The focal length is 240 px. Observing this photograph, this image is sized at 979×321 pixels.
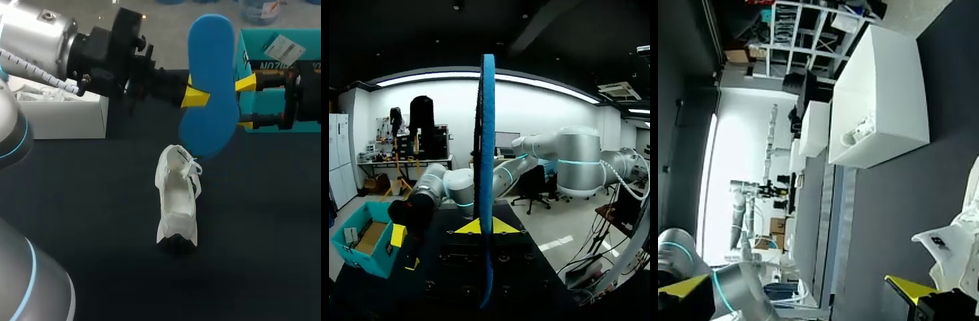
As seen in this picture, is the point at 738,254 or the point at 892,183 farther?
the point at 738,254

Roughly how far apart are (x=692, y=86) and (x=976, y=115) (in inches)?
214.44

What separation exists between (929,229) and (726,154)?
4.69 meters

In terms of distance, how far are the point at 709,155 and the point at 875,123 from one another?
4719 millimetres

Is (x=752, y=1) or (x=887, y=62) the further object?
(x=752, y=1)

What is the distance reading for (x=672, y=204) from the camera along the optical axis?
4.10 meters

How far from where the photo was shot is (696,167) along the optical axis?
14.259 feet

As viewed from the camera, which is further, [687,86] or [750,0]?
[687,86]

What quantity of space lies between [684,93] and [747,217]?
365.8cm

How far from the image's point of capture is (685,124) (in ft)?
14.48

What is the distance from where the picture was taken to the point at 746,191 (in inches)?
65.18

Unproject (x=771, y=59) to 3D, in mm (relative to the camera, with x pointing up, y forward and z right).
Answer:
(2158, 4591, -941)

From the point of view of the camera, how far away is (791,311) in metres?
1.89

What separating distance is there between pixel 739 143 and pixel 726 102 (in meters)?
1.04

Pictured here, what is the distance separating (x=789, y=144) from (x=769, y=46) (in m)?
1.88

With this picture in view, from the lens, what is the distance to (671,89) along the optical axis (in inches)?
150.73

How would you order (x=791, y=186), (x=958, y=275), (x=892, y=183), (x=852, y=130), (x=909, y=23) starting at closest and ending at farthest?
(x=958, y=275) < (x=892, y=183) < (x=852, y=130) < (x=909, y=23) < (x=791, y=186)

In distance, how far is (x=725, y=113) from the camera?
4760mm

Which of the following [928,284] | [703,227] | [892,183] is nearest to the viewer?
[928,284]

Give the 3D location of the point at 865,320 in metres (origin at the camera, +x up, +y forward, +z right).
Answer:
(-0.498, 0.615, 0.163)

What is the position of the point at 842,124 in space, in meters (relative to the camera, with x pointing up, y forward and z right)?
(0.133, 0.860, 0.087)

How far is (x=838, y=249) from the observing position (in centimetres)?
101.6

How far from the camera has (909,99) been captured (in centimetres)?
49.9
